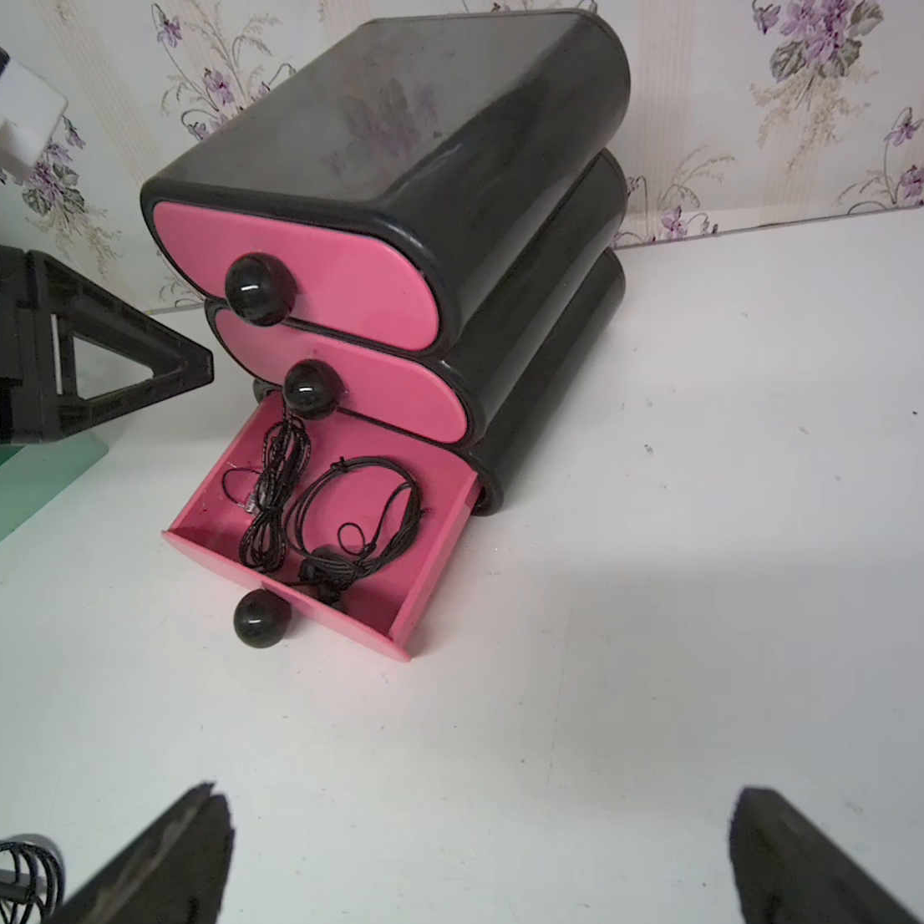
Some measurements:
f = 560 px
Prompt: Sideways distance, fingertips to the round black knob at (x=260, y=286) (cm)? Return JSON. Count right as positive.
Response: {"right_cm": -9.5}

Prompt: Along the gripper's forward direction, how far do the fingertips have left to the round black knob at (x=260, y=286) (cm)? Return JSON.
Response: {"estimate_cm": 20.1}

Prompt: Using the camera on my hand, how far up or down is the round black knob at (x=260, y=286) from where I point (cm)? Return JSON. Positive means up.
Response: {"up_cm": 5.4}

